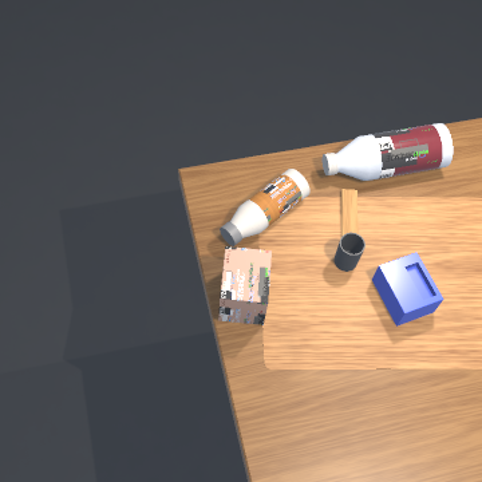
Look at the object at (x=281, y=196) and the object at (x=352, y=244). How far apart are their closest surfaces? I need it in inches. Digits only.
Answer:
3.2
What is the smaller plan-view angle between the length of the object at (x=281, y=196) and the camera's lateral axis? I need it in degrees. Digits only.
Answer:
42
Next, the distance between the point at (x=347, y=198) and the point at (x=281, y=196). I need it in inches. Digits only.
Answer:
4.1
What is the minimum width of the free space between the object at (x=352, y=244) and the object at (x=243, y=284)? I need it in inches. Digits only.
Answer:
3.6
